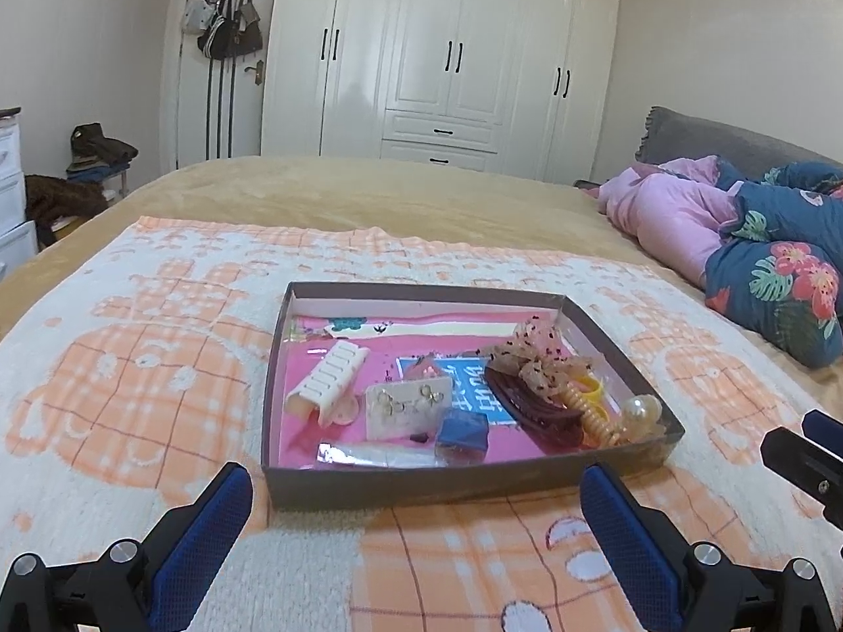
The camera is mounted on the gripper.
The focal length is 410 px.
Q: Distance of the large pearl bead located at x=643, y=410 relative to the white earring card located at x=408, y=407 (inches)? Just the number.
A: 7.1
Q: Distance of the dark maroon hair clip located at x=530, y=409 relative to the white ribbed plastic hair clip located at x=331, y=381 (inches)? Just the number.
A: 6.0
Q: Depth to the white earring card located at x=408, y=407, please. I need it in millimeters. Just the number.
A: 271
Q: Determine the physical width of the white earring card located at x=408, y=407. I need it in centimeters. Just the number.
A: 4.3
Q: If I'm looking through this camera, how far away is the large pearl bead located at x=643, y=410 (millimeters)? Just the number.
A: 275
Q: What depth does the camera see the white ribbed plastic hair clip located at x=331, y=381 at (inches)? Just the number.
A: 10.3
